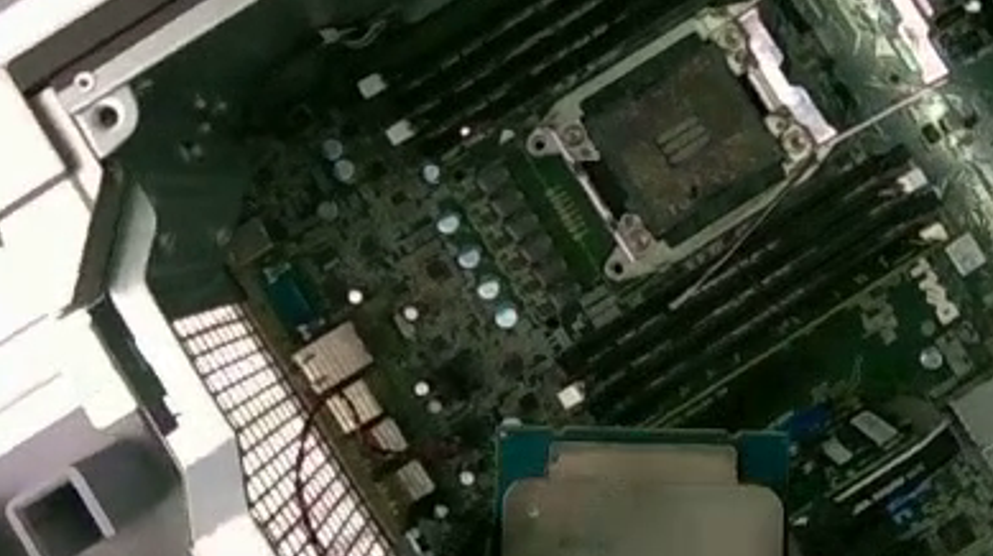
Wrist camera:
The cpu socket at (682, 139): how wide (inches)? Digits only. 3.4
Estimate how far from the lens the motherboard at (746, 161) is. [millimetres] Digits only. 384
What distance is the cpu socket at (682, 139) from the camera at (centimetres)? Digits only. 38.5
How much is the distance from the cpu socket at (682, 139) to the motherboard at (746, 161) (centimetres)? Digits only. 2.6
